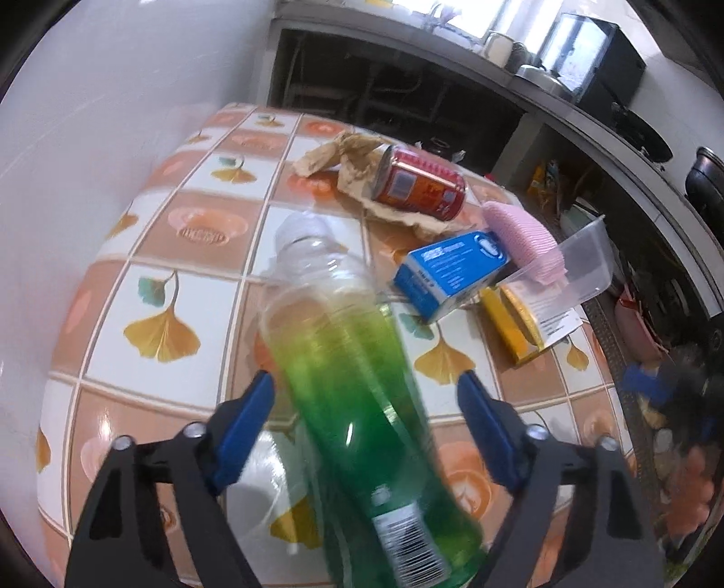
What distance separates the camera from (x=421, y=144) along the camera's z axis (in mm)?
1078

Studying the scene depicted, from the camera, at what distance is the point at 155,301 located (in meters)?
0.15

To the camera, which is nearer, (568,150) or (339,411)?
(339,411)

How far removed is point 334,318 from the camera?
0.365ft

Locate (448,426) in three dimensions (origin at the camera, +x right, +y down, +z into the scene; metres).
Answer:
(0.058, 0.082, 0.166)

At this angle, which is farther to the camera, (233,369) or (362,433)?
(233,369)

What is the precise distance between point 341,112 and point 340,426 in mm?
1521

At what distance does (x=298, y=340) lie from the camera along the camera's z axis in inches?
4.29

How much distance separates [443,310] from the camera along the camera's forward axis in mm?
206

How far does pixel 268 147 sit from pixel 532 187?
0.99 m

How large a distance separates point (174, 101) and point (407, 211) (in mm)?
377

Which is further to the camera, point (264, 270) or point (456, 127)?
point (456, 127)

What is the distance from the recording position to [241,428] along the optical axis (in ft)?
0.24

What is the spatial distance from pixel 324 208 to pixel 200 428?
23.8 centimetres

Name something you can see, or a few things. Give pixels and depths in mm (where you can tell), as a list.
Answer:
- yellow box [516,330]: 204 mm
- tiled table [190,290]: 163 mm
- green plastic bottle [358,385]: 98 mm
- red can [419,183]: 254 mm
- blue box [453,272]: 206 mm
- clear container [584,267]

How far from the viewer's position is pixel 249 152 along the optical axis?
0.975 feet

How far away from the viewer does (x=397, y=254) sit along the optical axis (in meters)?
0.25

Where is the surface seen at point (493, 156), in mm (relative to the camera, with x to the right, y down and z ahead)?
(640, -714, 1094)
